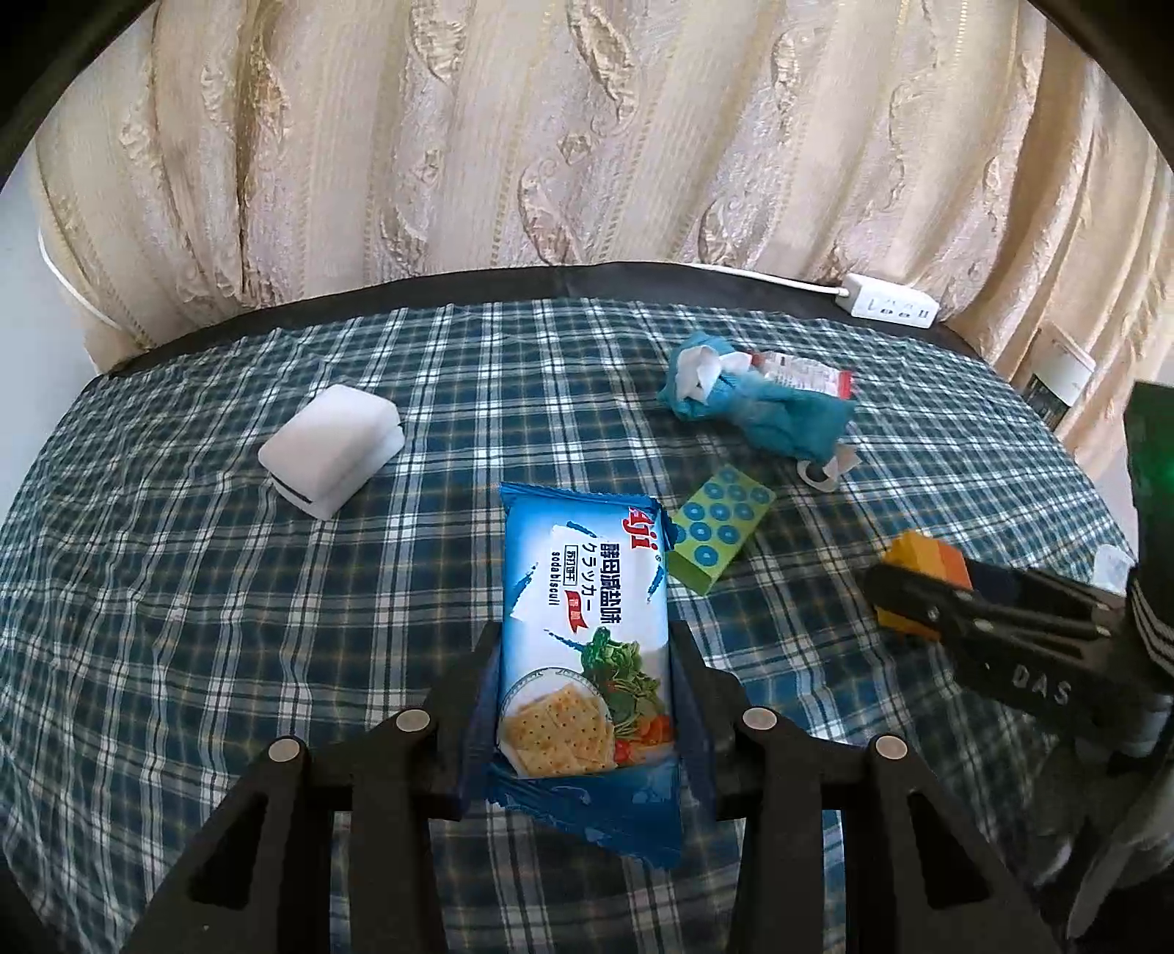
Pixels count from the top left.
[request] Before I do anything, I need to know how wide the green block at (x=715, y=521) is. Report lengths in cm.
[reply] 2.9cm
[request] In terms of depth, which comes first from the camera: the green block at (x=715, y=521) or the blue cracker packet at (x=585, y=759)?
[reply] the blue cracker packet
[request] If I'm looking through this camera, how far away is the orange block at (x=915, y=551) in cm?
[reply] 15.3cm
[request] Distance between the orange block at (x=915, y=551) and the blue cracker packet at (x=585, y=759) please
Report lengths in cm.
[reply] 15.4cm
